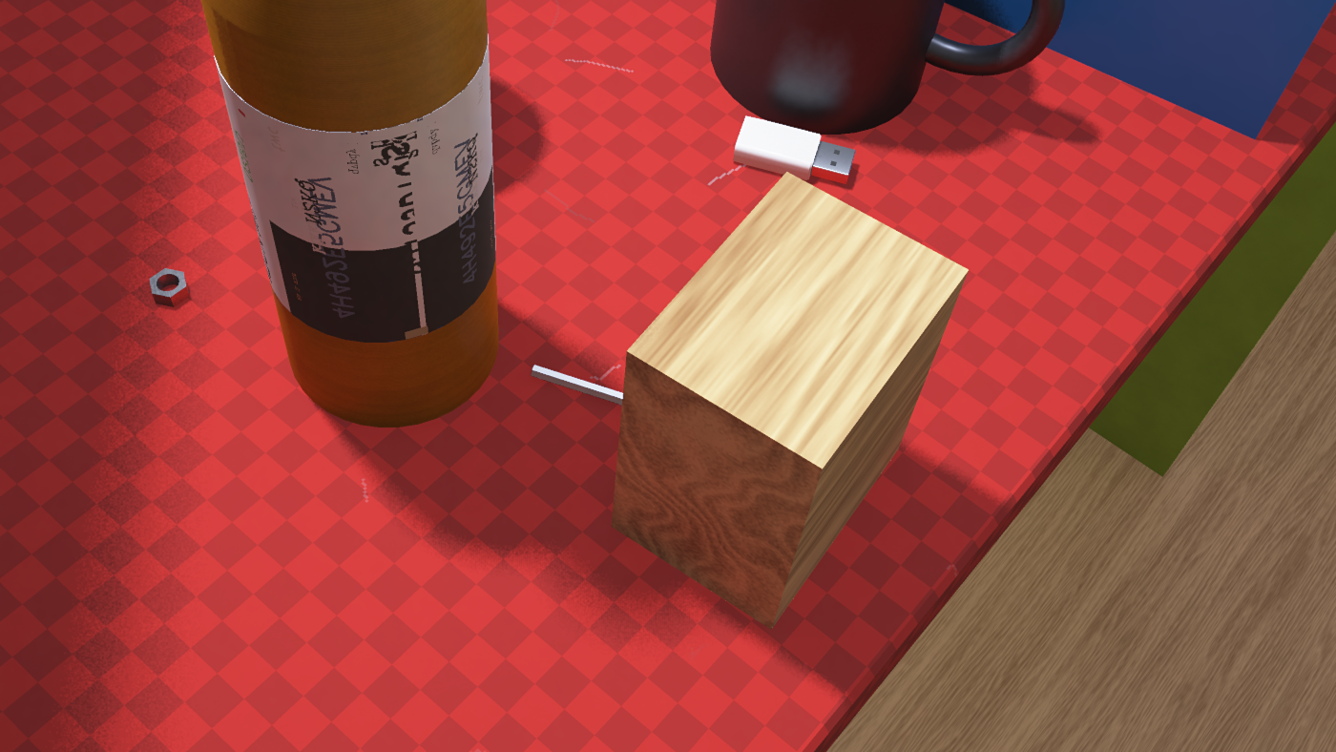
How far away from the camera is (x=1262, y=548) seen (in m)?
1.48

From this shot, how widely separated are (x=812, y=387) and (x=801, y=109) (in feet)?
0.57

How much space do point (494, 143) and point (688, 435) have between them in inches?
6.73

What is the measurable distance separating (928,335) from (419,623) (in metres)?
0.15

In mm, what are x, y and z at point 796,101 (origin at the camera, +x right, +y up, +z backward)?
(42, 89, -462)

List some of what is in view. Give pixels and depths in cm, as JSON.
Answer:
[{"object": "plug", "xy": [791, 152], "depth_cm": 45.5}, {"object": "block", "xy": [776, 393], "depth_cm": 31.2}]

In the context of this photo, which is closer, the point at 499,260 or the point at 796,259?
the point at 796,259

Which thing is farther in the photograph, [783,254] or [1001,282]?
[1001,282]

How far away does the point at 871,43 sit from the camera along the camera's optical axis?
441 mm

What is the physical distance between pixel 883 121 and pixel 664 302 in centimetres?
10.8

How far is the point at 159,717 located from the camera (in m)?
0.34

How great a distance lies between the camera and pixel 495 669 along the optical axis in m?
0.36

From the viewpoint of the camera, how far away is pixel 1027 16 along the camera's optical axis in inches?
19.71

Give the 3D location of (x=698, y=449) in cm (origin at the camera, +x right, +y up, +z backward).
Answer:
(0.7, -1.7, -32.7)

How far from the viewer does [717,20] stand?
47.3 centimetres

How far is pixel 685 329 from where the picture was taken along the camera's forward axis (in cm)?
32.1

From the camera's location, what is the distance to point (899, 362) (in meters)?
0.32

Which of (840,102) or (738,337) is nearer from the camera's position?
(738,337)
